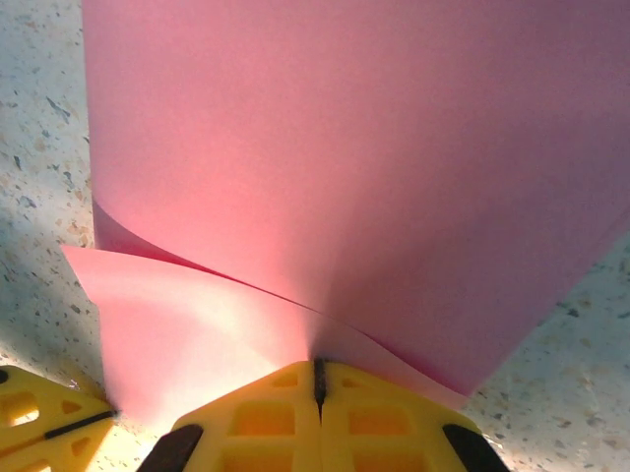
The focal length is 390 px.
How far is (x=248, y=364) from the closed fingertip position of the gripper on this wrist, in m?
0.02

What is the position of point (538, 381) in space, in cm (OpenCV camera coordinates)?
(4.2, 2.7, 7.3)

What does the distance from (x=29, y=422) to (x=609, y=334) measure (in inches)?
6.21

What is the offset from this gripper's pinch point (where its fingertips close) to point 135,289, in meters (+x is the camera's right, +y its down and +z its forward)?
(-0.051, -0.021, 0.011)

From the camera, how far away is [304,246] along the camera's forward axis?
0.257 ft

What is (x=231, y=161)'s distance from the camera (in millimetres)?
76

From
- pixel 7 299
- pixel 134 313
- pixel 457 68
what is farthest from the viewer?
pixel 7 299

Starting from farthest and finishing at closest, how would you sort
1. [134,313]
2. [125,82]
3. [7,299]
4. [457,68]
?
1. [7,299]
2. [134,313]
3. [125,82]
4. [457,68]

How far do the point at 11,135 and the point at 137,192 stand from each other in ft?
0.13

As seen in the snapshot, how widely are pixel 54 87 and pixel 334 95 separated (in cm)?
6.5

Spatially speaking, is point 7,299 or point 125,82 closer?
point 125,82

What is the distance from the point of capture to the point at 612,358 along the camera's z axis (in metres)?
0.07

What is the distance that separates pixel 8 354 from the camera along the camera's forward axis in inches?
6.26

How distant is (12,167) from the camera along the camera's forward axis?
0.335 feet

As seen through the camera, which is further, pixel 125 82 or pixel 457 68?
pixel 125 82

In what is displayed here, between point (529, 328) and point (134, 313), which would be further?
point (134, 313)

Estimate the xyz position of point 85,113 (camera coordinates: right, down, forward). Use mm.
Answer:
(-51, -28, 84)

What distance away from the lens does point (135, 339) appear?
11.6 cm

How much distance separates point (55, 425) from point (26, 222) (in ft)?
0.22

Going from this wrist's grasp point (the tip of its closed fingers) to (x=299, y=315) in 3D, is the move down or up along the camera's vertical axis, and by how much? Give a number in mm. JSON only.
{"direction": "up", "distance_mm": 18}

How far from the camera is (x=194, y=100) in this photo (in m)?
0.07

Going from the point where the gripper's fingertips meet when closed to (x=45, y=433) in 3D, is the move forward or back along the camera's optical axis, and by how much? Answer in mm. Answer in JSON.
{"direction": "forward", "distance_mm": 28}

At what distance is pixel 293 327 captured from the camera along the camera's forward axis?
8.9cm

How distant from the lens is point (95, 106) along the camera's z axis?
0.08 m

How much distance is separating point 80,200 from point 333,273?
0.226 ft

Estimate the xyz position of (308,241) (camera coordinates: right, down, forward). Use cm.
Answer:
(-0.2, 0.0, 7.7)
